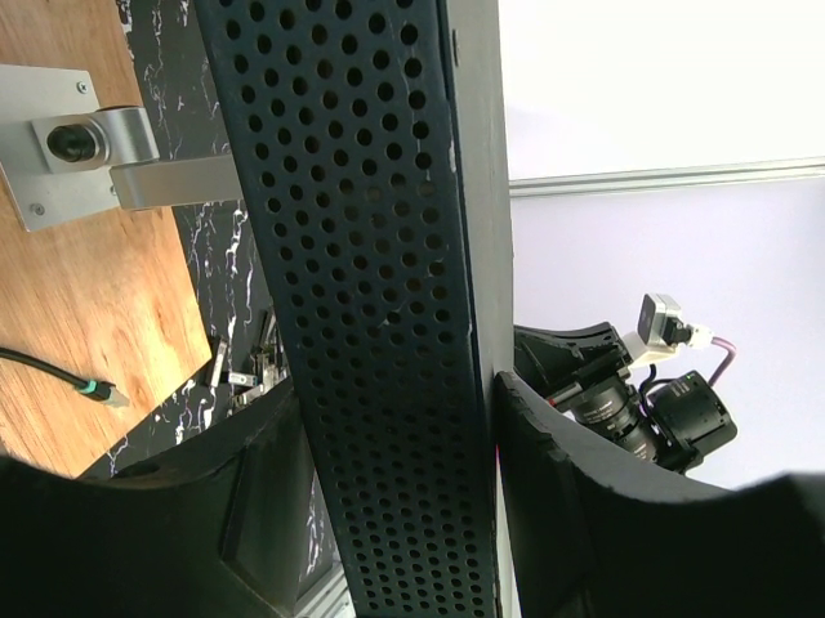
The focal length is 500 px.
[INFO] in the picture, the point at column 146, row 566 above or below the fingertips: below
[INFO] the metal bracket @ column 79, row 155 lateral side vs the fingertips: left
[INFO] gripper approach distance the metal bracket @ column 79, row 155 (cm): 20
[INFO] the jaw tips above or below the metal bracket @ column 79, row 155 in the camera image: below
